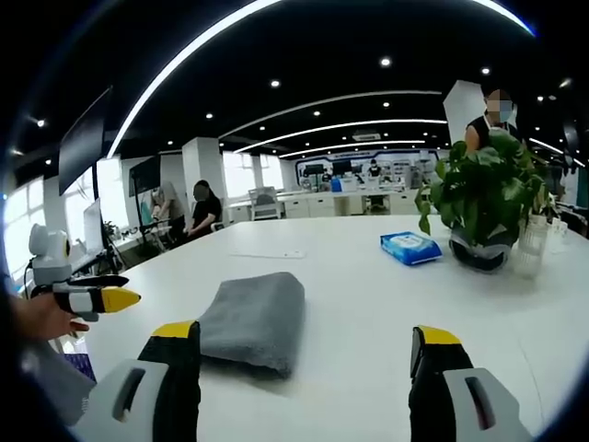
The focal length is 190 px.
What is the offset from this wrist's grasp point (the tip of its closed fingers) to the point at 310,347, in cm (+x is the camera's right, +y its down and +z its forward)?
(-0.2, 9.0, 9.4)

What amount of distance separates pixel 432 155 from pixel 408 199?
4.009m

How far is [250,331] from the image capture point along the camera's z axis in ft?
0.701

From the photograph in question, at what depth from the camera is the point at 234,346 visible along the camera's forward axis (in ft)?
0.610

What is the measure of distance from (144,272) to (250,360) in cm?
66.1

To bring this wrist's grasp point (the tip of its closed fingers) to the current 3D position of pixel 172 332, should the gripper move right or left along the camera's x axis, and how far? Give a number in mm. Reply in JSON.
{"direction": "left", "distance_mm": 80}

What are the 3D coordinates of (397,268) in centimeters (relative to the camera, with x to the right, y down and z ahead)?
(21.1, 7.4, 40.0)

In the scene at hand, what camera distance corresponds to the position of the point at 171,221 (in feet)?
6.719

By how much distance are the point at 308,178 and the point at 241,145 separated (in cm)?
217.1

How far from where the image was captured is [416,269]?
37.8 centimetres

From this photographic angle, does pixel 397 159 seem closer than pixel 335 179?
No

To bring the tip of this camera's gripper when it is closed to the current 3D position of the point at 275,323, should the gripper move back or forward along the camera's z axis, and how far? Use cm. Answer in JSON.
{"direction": "forward", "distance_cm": 10.9}

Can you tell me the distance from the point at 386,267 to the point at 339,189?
9.615ft

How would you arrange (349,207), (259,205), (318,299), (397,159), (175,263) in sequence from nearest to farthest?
(318,299) → (175,263) → (259,205) → (349,207) → (397,159)

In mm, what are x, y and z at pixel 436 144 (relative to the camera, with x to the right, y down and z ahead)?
(4192, -2886, 4567)

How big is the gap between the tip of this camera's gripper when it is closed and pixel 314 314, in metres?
0.178

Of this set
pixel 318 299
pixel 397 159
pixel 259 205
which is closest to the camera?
pixel 318 299

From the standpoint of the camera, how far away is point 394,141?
5046mm

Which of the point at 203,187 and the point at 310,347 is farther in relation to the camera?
the point at 203,187

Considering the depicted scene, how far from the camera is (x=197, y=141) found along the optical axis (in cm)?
325.0

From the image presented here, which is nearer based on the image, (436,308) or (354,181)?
(436,308)

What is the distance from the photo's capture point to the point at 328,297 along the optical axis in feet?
1.097

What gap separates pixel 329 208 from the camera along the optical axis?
2661 mm

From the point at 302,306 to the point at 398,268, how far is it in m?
0.239

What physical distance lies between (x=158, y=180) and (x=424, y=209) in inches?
80.27

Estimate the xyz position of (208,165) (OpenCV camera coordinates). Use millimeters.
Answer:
(-2007, -1485, 3559)

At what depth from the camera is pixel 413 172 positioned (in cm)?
289.0
